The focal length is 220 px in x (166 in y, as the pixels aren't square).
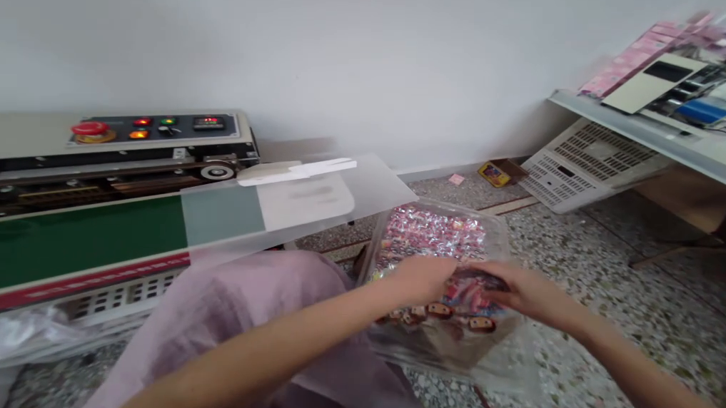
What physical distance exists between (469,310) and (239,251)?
1.321 feet

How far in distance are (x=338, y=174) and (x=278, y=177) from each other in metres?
0.12

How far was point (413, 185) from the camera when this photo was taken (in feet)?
3.94

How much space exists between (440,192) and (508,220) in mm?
396

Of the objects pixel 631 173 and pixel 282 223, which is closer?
pixel 282 223

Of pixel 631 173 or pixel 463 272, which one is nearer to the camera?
pixel 463 272

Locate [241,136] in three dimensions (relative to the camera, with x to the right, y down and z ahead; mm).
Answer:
(-232, -173, 422)

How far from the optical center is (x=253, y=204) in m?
0.42

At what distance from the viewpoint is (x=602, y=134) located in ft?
3.00

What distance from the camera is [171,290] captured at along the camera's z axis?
1.098 ft

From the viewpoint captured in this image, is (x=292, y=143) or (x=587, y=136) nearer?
(x=292, y=143)

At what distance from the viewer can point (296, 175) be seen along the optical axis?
18.26 inches

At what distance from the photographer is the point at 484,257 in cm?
59.5

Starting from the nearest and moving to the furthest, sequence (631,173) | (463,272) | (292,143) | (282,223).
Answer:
(463,272) → (282,223) → (292,143) → (631,173)

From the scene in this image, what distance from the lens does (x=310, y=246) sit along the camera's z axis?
35.68 inches

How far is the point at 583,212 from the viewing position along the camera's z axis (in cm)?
134.0

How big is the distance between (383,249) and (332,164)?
0.31m

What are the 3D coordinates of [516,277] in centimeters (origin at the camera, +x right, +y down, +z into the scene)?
(21.4, 13.3, 31.5)

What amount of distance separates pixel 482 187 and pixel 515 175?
0.25m

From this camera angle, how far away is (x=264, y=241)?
0.38m

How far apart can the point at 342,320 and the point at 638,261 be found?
1844 millimetres

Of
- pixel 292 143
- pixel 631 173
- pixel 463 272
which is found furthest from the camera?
pixel 631 173

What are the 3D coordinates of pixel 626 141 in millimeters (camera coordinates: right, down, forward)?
(1131, -353, 851)
